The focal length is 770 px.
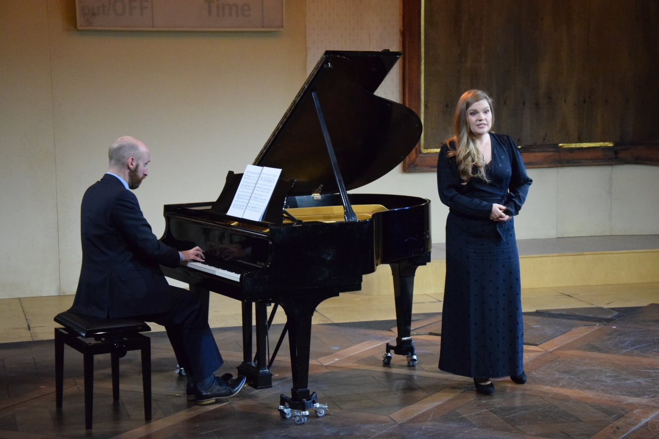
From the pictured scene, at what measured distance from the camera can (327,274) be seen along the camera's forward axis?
3.33 m

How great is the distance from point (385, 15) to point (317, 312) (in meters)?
2.58

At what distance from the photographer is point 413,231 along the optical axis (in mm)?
3797

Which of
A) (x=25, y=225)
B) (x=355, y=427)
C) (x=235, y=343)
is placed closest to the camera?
(x=355, y=427)

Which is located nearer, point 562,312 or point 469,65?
point 562,312

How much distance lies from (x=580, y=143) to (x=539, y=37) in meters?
1.02

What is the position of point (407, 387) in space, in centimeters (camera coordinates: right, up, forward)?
(39, -83, 381)

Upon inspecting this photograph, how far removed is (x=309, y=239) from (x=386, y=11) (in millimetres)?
3591

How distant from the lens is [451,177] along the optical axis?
11.9 ft

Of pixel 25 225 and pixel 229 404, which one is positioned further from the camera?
pixel 25 225

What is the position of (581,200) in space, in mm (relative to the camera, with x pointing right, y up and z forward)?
(2272, 174, 6957)

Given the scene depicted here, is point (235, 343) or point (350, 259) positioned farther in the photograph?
point (235, 343)

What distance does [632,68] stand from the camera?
7.04 metres

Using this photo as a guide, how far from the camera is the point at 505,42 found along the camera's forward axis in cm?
674

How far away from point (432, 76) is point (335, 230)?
362 cm

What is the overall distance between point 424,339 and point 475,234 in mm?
1288

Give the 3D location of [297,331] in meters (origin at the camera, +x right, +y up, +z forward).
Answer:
(-0.14, -0.48, 3.29)

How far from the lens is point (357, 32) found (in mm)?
6289

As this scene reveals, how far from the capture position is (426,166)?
6.61m

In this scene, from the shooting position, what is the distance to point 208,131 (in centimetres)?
611

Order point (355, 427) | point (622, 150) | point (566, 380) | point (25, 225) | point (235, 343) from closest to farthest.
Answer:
point (355, 427)
point (566, 380)
point (235, 343)
point (25, 225)
point (622, 150)

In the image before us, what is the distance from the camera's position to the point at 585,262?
619 cm

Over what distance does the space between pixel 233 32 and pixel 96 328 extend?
134 inches
